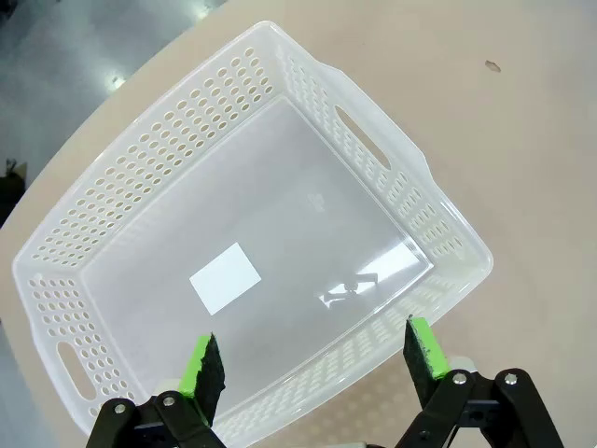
how wide would u say the white rectangular label at 225,278 is
Use mm. Format: JSON
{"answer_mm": 34}
Camera distance of the white perforated basket at 167,140? Use mm. Format: JSON
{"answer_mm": 232}
What distance is the white rectangular label at 225,278 from the camera at? Use mm. Format: JSON
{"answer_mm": 253}
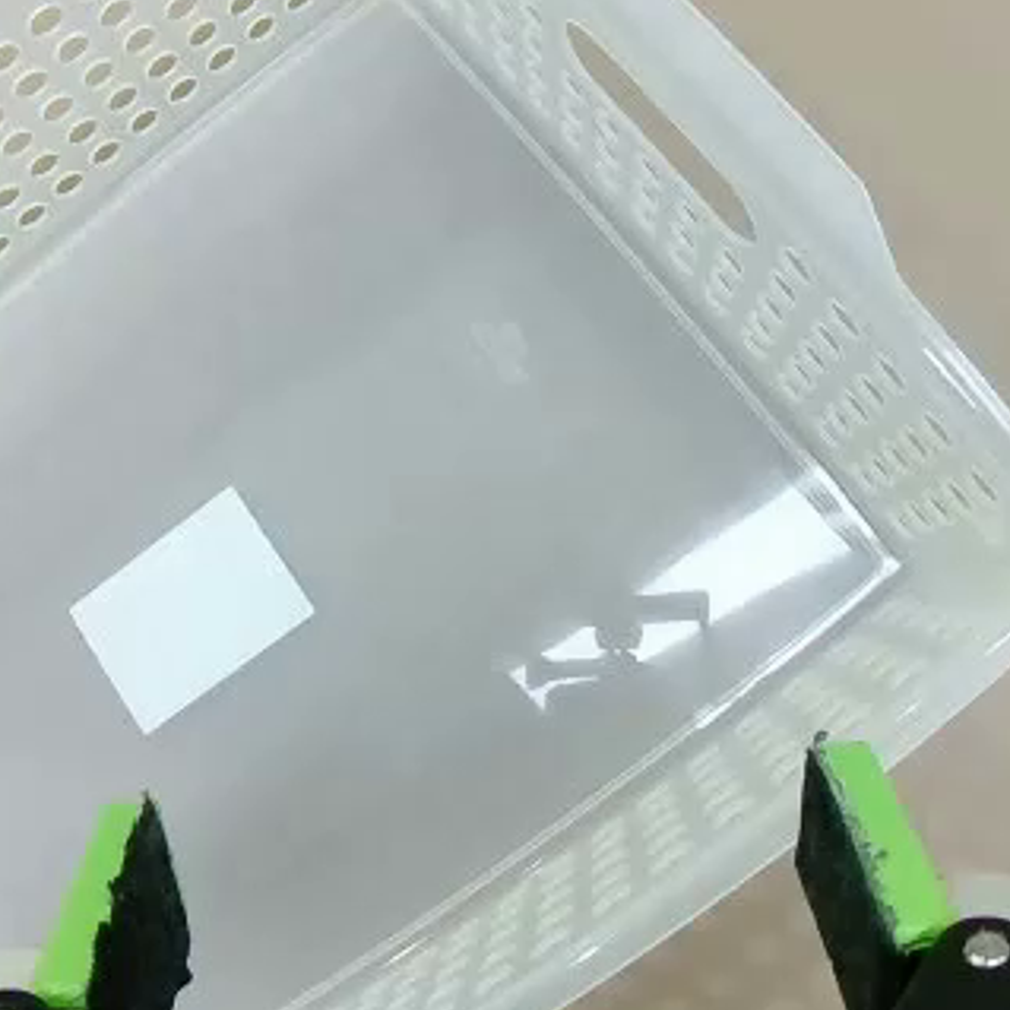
how wide would u say the white label at 191,609 is
Use mm. Format: JSON
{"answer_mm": 33}
Camera distance of the white label at 191,609? Use mm. Format: JSON
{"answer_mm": 253}
